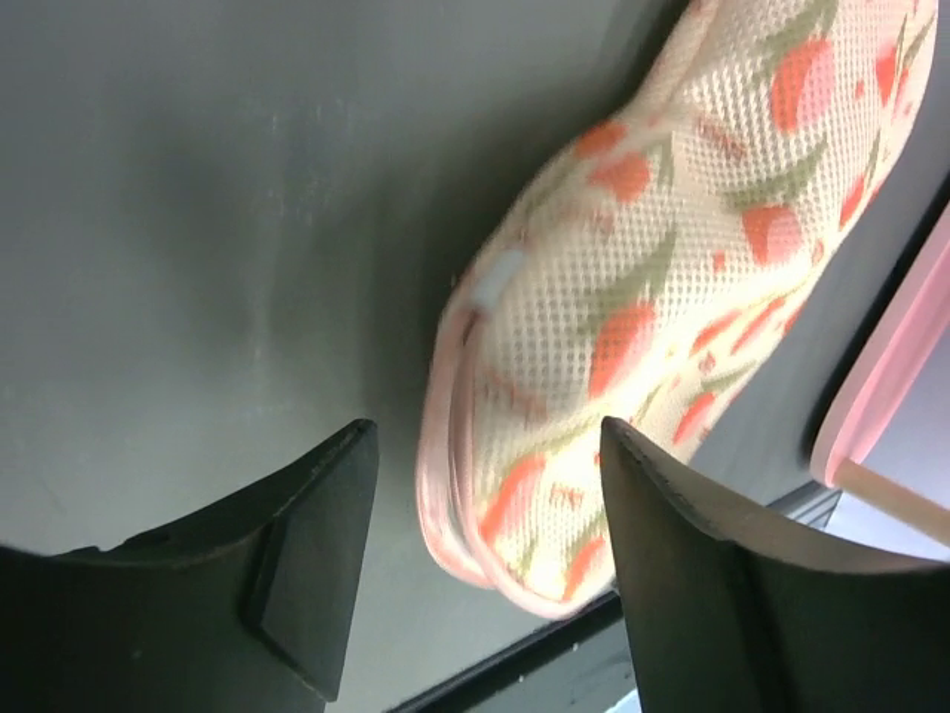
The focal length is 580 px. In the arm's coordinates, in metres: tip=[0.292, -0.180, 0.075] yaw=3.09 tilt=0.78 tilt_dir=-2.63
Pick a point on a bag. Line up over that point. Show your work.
Bag: pixel (661, 253)
Going straight down, the gripper lands at: (481, 428)
Offset right in the image ≈ 0.059 m
Offset up in the image ≈ 0.036 m
Image right, in the arm's axes = (cos(yaw), sin(yaw)) = (cos(3.09), sin(3.09)) = (-0.999, 0.052)
Image up, in the arm's axes = (-sin(yaw), cos(yaw)) = (-0.052, -0.999)
Move = offset right × image right + offset up × image up = 0.059 × (-0.999, 0.052) + 0.036 × (-0.052, -0.999) = (-0.061, -0.033) m
Goal = tip + move = (0.292, -0.180) + (-0.061, -0.033) = (0.231, -0.213) m
Length of the move = √((-0.061)² + (-0.033)²) = 0.069 m
Already lined up (within 0.02 m)? 0.069 ≥ 0.02, so no
